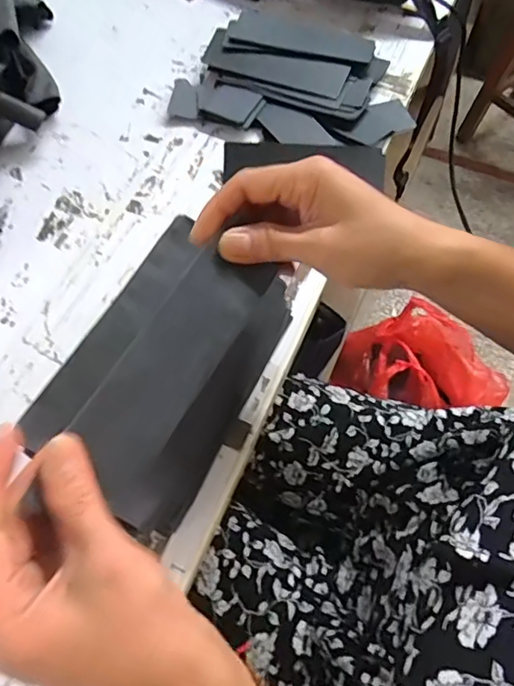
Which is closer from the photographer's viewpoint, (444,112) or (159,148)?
(159,148)

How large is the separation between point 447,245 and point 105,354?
0.229 meters

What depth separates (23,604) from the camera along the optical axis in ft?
0.786

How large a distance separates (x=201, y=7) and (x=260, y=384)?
46.9 centimetres

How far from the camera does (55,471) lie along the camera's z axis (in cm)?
25.7

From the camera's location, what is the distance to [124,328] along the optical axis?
372 millimetres

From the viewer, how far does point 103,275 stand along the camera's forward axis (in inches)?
18.77

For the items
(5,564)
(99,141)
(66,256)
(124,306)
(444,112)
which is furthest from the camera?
(444,112)

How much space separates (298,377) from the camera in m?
0.615

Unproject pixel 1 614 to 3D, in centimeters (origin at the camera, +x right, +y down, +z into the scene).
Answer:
(-10.1, 10.7, 23.6)

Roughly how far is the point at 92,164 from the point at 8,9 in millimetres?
170

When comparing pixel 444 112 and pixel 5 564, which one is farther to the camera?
pixel 444 112

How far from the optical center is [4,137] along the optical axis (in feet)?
1.758

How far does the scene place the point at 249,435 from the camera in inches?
16.26

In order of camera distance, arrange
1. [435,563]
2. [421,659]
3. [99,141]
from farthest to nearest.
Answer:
[99,141], [435,563], [421,659]

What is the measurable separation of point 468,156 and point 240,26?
3.502 ft

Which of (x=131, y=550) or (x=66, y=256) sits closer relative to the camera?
(x=131, y=550)

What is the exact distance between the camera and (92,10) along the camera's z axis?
0.615 m

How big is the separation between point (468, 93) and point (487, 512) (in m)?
1.617

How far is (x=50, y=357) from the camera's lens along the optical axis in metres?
0.451

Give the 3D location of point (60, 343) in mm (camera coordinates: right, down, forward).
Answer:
(-160, -2, 455)

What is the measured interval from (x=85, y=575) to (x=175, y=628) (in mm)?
47

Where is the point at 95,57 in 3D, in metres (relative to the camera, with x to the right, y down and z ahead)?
(-0.180, -0.317, 0.578)
